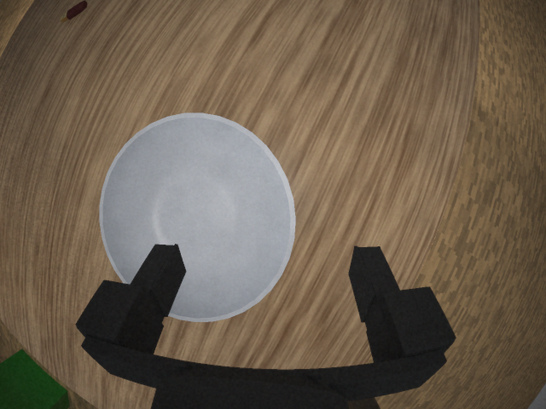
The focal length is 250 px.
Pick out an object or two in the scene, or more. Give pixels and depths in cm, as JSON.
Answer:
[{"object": "bowl", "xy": [200, 210], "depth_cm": 16.8}]

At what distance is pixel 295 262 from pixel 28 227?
0.284 meters

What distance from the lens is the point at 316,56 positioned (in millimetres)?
167

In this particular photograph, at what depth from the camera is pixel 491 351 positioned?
104.1 centimetres

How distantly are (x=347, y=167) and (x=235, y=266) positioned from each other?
106 mm

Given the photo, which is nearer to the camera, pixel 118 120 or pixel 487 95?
pixel 118 120

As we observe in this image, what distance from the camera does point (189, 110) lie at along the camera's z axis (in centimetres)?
16.9

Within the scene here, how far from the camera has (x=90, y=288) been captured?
0.174 metres

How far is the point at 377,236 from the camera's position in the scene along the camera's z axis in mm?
173

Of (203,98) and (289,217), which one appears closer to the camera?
(289,217)

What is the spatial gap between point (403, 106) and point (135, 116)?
217mm

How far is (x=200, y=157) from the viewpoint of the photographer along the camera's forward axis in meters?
0.162

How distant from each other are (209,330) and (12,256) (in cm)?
27.2

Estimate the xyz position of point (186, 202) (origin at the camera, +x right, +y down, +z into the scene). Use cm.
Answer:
(-6.2, -0.2, 16.7)

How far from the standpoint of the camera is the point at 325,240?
173 millimetres

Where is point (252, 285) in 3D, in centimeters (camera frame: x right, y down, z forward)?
(-1.4, 5.1, 15.1)

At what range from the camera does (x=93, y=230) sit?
6.78 inches

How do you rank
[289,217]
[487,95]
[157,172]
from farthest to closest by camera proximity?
[487,95] > [157,172] > [289,217]
